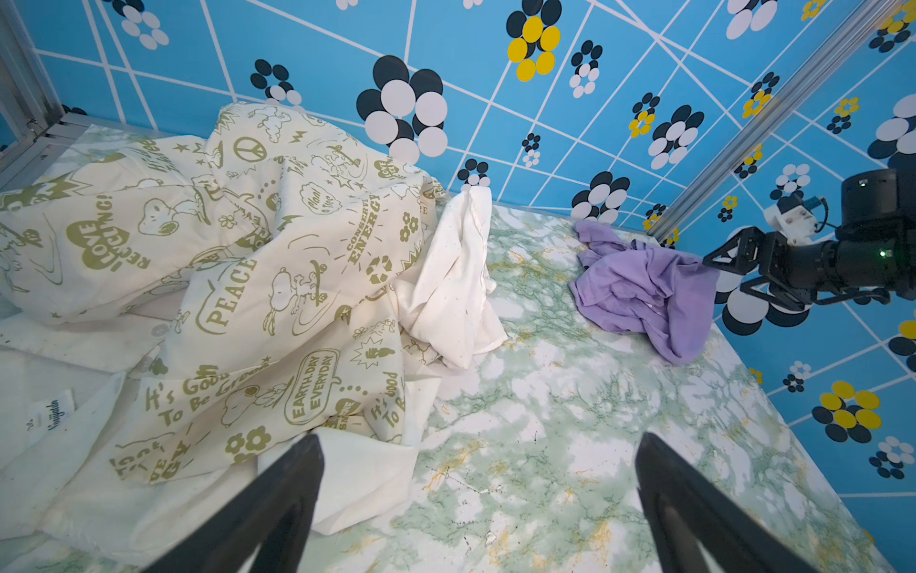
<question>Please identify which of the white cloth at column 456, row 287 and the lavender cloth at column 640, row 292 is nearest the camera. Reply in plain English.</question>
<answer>Out of the white cloth at column 456, row 287 and the lavender cloth at column 640, row 292, closest to the camera is the white cloth.</answer>
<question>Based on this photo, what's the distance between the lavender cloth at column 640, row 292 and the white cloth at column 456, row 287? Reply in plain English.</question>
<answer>Measured point to point, the lavender cloth at column 640, row 292 and the white cloth at column 456, row 287 are 37.9 centimeters apart.</answer>
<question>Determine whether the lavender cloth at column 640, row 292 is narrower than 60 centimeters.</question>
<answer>Yes</answer>
